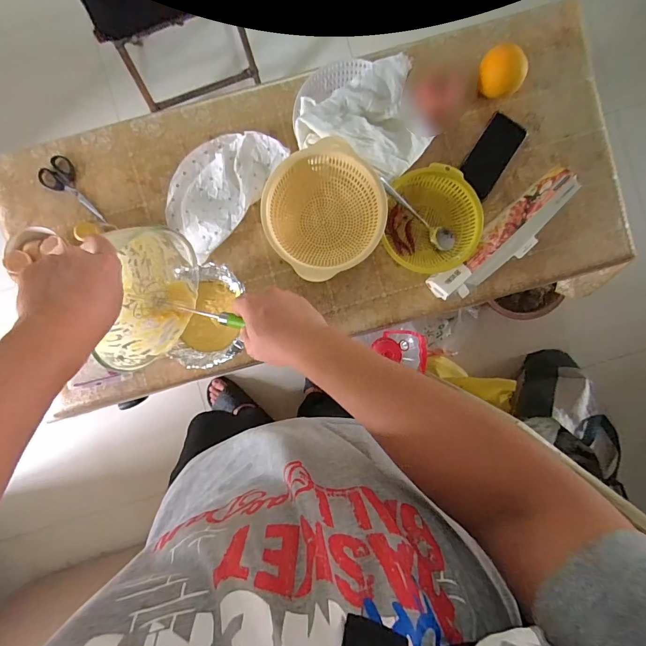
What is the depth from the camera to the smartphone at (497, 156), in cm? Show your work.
Edge pixels: (514, 121), (471, 186)
Real size across the view ≈ 15.3 cm
Size in pixels = sqrt((514 - 471)^2 + (186 - 121)^2) = 78 px
Focal length ≈ 380 px
Distance = focal length * real size / size in pixels = 380 * 15.3 / 78 = 74.5 cm
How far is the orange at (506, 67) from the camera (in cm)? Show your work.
Edge pixels: (503, 43), (503, 98)
Real size across the view ≈ 10.0 cm
Size in pixels = 98 - 43 = 55 px
Distance = focal length * real size / size in pixels = 380 * 10.0 / 55 = 69.1 cm
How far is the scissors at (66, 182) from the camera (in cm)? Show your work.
Edge pixels: (38, 179), (107, 223)
Real size across the view ≈ 15.8 cm
Size in pixels = sqrt((107 - 38)^2 + (223 - 179)^2) = 82 px
Distance = focal length * real size / size in pixels = 380 * 15.8 / 82 = 73.2 cm
